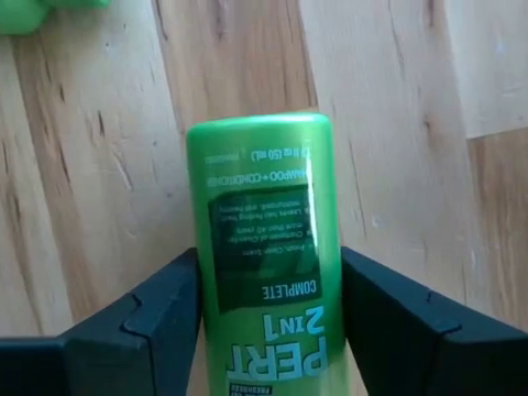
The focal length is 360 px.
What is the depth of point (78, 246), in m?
0.108
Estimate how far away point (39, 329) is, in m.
0.108
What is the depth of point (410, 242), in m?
0.110
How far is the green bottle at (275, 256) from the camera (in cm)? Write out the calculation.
True size: about 3.4 cm
Edges: (200, 262), (339, 252)
Size in pixels = sqrt((339 - 200)^2 + (262 - 252)^2) = 139 px
Depth = focal length * true size / size in pixels = 360 * 3.4 / 139 = 8.8 cm
